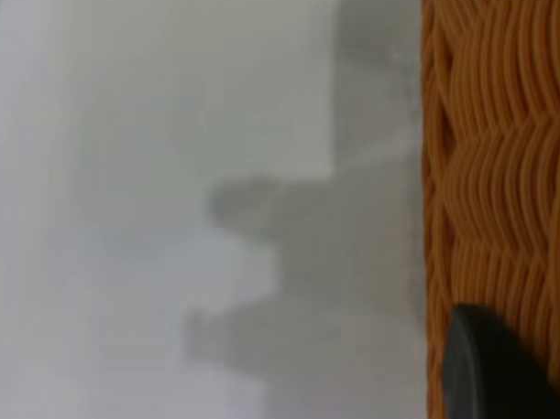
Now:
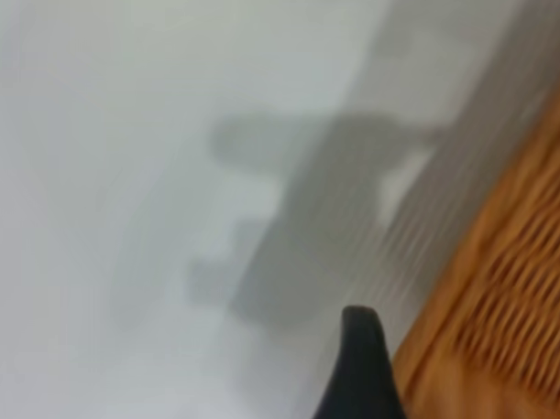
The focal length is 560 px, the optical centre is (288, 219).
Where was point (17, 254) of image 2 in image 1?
[95, 260]
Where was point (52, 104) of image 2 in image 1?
[132, 113]
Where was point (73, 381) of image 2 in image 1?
[147, 388]
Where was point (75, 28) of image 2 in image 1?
[155, 41]
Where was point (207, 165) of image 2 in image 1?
[280, 168]
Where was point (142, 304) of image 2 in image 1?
[216, 307]
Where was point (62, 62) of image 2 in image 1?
[142, 73]
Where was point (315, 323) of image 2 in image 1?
[391, 324]
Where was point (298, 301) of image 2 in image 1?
[372, 302]
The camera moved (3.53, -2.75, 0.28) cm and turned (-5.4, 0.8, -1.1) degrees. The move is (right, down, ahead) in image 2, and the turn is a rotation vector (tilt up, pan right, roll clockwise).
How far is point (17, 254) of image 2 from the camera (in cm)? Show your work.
In image 1: (95, 260)
Lens distortion: small
With the camera's turn undone = (95, 260) rotated by (5.4, -0.8, 1.1) degrees = (86, 203)
Disparity in x = 86 − 17 = 69 px
Pixels from centre = 86 − 288 = -202 px
Depth = (focal length × move right − pixels from centre × move ahead) / disparity = (560 × 3.53 − (-202) × 0.28) / 69 = (1976.8 − (-56.56)) / 69 = 2033.36 / 69 = 29.5 cm
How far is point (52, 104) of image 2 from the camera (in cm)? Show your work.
In image 1: (132, 113)
Lens distortion: small
With the camera's turn undone = (132, 113) rotated by (5.4, -0.8, 1.1) degrees = (122, 53)
Disparity in x = 122 − 52 = 70 px
Pixels from centre = 122 − 288 = -166 px
Depth = (focal length × move right − pixels from centre × move ahead) / disparity = (560 × 3.53 − (-166) × 0.28) / 70 = (1976.8 − (-46.48)) / 70 = 2023.28 / 70 = 28.9 cm
